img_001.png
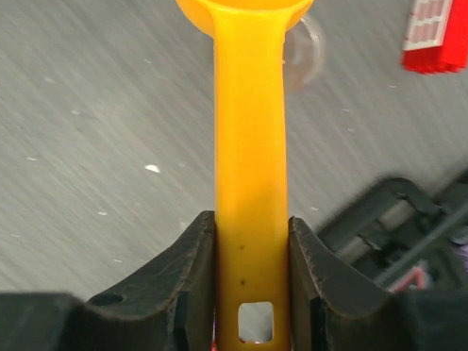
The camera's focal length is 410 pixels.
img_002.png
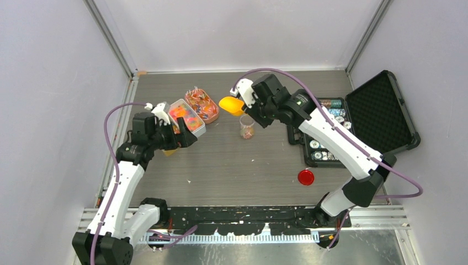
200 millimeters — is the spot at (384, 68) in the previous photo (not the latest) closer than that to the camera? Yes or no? no
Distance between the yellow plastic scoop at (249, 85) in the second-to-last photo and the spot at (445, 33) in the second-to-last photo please Approximately 306 millimeters.
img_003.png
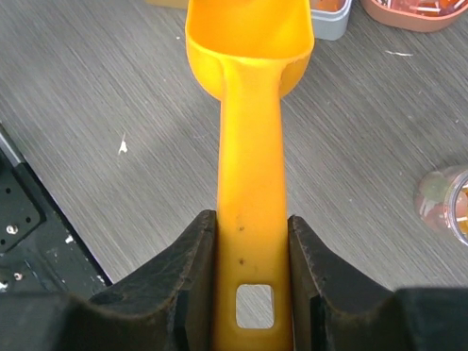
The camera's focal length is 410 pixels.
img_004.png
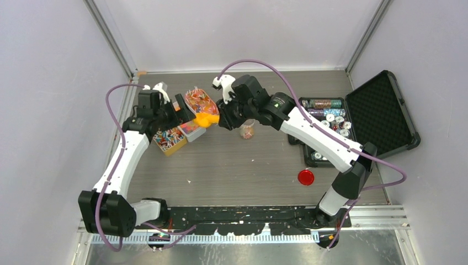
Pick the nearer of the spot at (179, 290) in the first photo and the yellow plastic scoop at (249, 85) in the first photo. The spot at (179, 290) in the first photo sits closer.
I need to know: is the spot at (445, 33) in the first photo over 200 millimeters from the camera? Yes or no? yes
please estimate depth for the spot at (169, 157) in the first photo 394 millimeters.
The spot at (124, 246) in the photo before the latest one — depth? Around 441 millimeters.
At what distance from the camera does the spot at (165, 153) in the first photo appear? About 392 millimeters.
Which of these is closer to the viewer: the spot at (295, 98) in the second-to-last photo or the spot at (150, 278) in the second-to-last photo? Looks like the spot at (150, 278) in the second-to-last photo.
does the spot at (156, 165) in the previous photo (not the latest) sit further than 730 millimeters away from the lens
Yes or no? no
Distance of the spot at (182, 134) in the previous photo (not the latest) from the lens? Its depth is about 426 millimeters.
